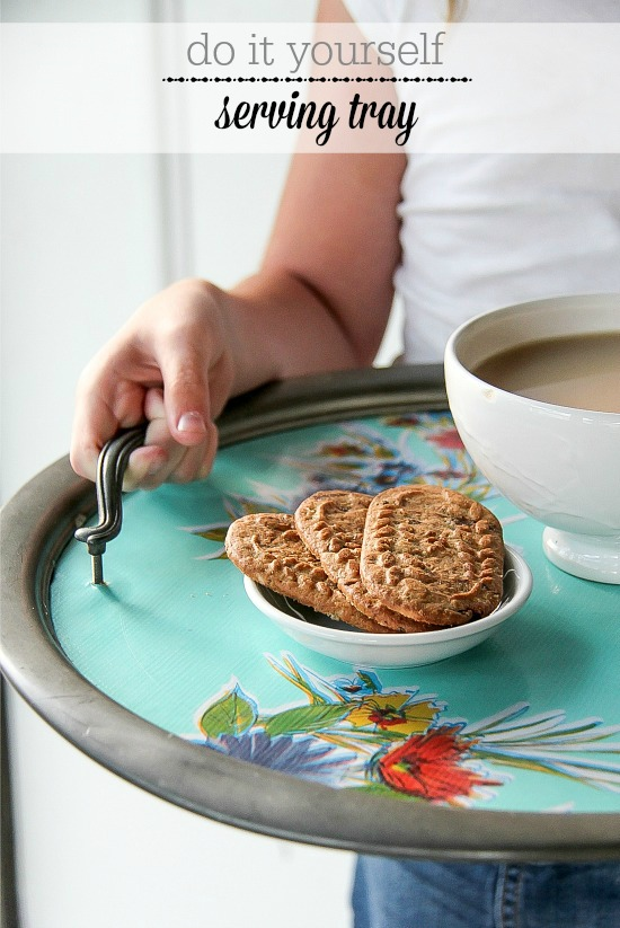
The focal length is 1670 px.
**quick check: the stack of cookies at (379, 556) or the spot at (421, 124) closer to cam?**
Should be the stack of cookies at (379, 556).

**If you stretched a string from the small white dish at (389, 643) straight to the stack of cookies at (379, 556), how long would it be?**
~36 millimeters

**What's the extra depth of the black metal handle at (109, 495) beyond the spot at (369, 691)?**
About 88 millimeters further away.

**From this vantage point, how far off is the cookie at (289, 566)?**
Approximately 587 millimeters.

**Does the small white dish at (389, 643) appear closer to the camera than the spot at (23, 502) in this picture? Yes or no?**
Yes

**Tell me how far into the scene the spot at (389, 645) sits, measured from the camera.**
Somewhere near 554 millimeters.

